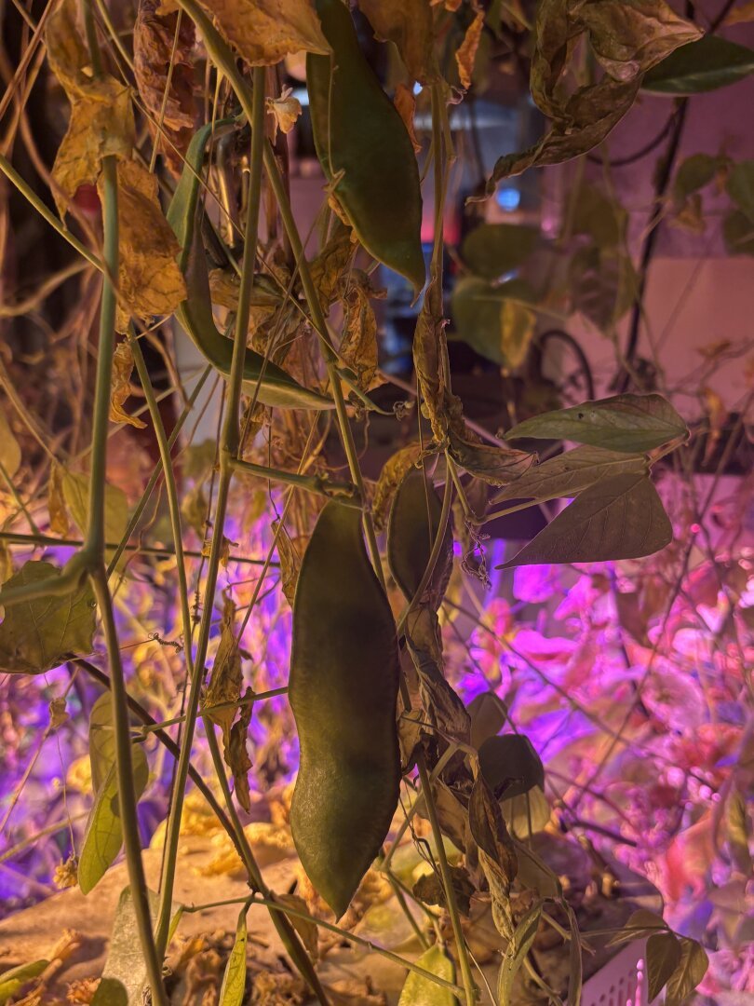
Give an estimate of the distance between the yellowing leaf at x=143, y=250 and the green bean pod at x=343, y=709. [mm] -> 132 mm or so.
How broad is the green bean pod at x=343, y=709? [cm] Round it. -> Around 3 cm across.
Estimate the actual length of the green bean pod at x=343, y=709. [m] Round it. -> Estimated 0.11 m.
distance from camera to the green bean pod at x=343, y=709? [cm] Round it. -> 36 cm or so.
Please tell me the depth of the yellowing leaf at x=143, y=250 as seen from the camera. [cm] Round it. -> Somewhere near 34 cm.
